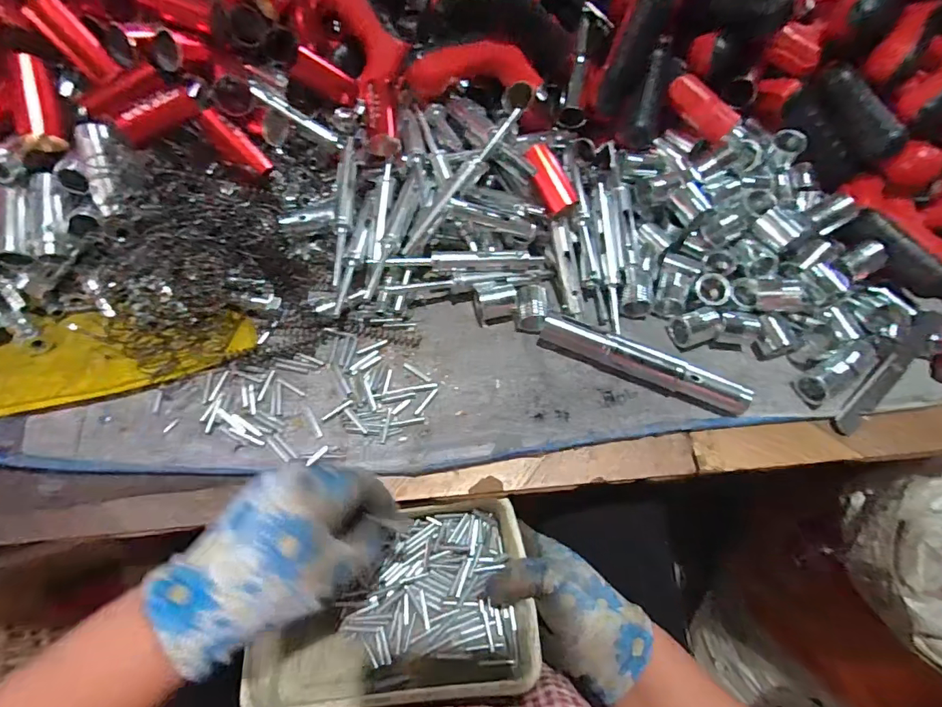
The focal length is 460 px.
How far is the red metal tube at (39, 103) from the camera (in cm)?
36.0
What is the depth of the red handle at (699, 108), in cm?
44.8
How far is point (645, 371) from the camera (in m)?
0.388
